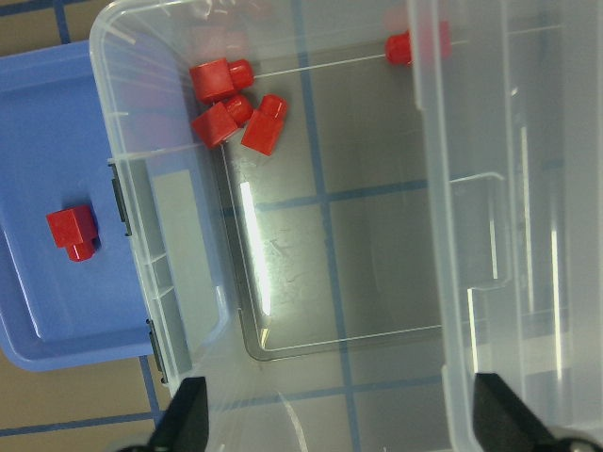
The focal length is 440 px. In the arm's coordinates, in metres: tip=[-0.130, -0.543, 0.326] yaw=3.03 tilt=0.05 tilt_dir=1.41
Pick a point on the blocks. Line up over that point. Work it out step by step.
Blocks: at (231, 111)
Where the gripper would land: (318, 231)
Error right in the image ≈ -0.082 m
Error up in the image ≈ 0.126 m
Image right, in the arm's axes = (cos(yaw), sin(yaw)) = (cos(3.03), sin(3.03)) = (-0.994, 0.111)
Image up, in the arm's axes = (-sin(yaw), cos(yaw)) = (-0.111, -0.994)
Move = error right · image right + error up · image up = -0.082 · (-0.994, 0.111) + 0.126 · (-0.111, -0.994) = (0.068, -0.134) m
New position = tip + move = (-0.130, -0.543) + (0.068, -0.134) = (-0.062, -0.677) m
Length of the move = √(0.068² + (-0.134)²) = 0.150 m
Lined up to begin with (within 0.02 m)? 0.150 ≥ 0.02, so no
